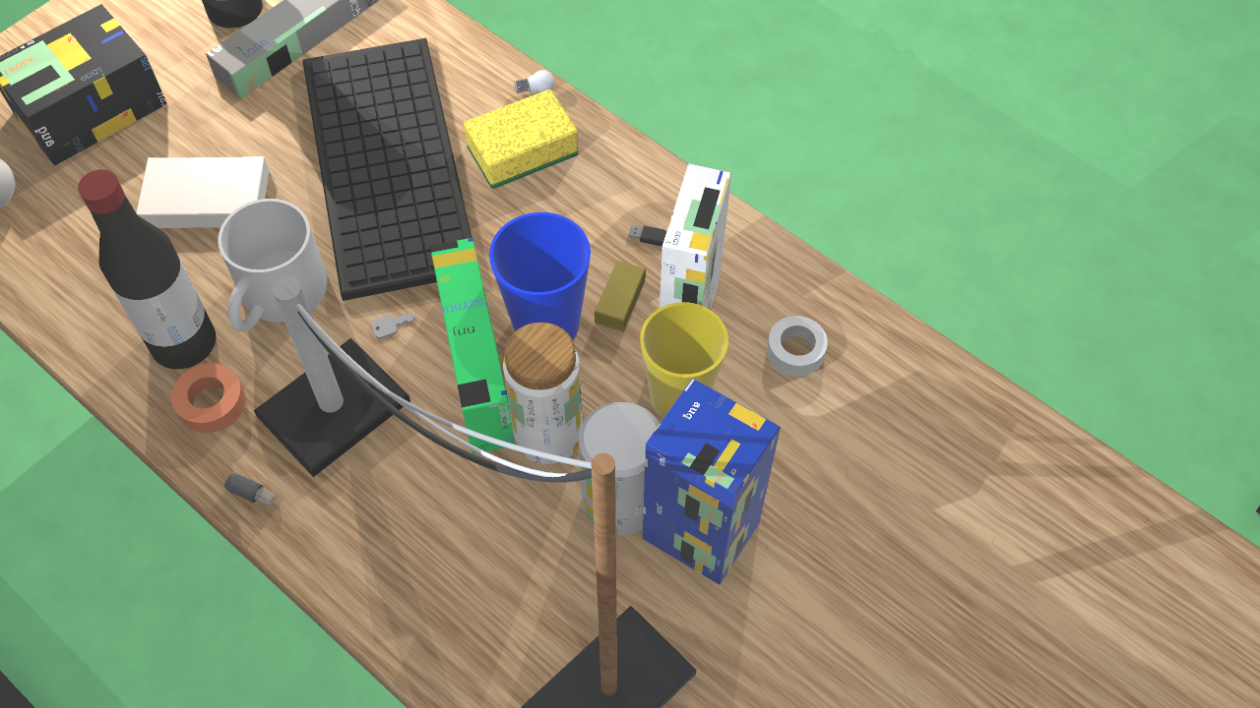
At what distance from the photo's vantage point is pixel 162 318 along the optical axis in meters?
1.137

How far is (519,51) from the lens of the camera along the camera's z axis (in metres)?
1.407

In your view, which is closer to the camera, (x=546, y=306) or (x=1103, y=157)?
(x=546, y=306)

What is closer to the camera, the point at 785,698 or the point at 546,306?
the point at 785,698

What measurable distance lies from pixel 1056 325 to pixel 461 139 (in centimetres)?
104.0

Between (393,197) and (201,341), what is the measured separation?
9.07 inches

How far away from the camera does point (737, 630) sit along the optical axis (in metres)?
1.084

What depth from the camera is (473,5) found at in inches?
90.99

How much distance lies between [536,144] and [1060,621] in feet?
2.117

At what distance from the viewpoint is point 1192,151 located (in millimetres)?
2153

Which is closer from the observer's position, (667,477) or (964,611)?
(667,477)

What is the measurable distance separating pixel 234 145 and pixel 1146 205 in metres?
1.427

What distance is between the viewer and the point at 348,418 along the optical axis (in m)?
1.165

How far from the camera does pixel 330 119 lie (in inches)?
52.60

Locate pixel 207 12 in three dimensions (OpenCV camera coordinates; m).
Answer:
(-0.449, -0.363, 1.417)

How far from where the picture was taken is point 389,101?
4.426ft

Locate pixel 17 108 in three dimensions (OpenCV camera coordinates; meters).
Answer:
(-0.592, -0.237, 1.288)
